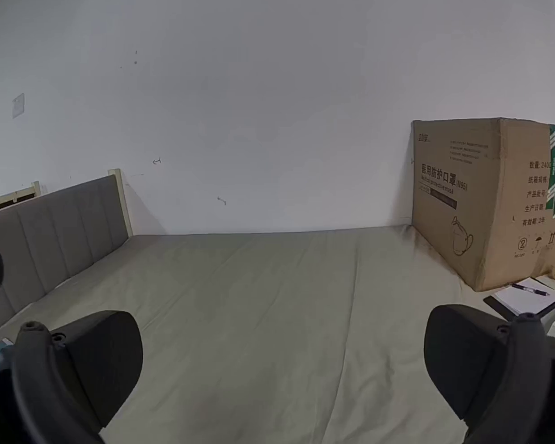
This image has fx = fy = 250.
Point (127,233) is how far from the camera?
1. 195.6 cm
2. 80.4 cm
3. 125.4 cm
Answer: 3
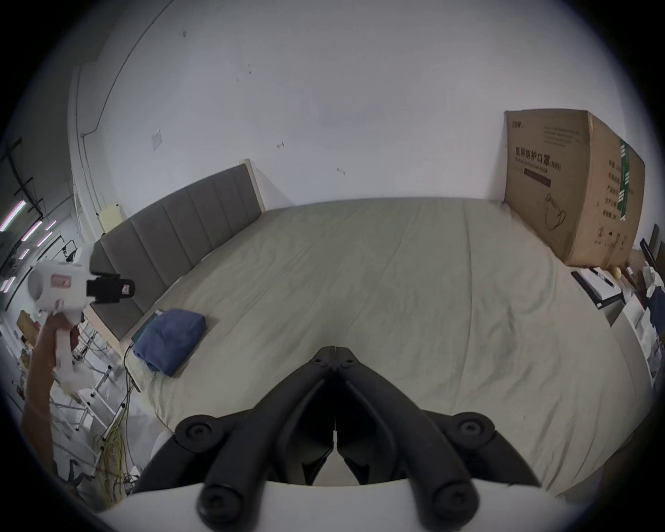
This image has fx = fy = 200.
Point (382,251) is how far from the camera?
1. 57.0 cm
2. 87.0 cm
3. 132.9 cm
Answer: 1
